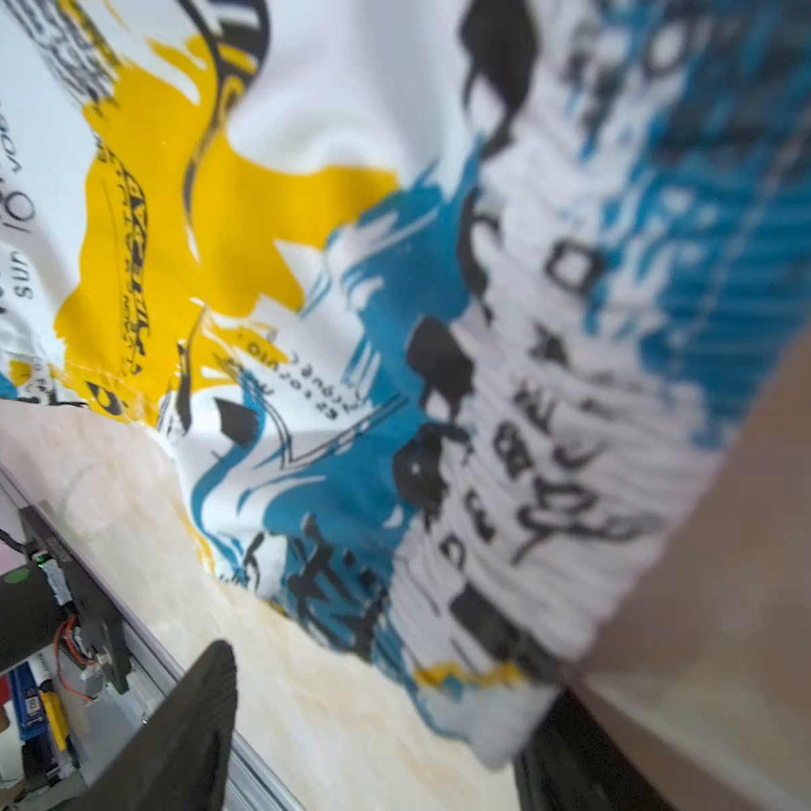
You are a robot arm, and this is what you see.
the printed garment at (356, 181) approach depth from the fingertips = 20 mm
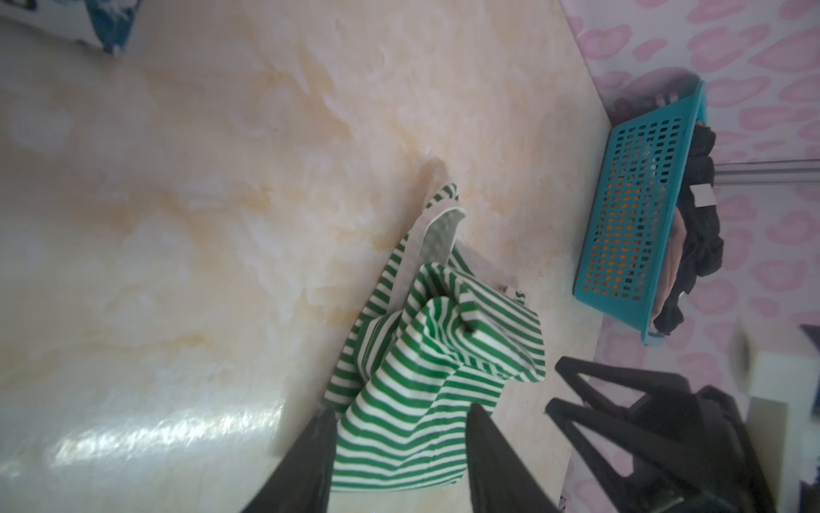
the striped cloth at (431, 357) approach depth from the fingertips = 66 mm
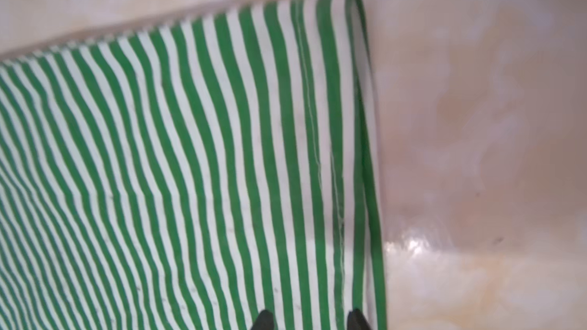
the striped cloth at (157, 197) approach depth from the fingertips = 50 mm
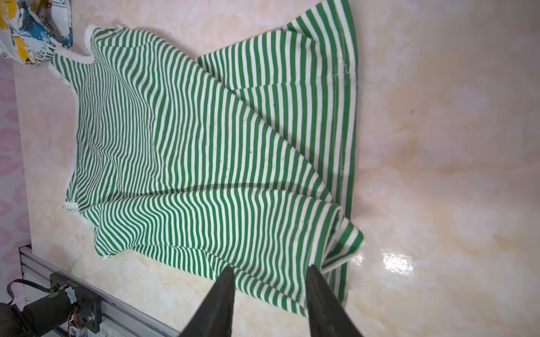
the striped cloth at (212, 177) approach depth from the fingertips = 134 mm
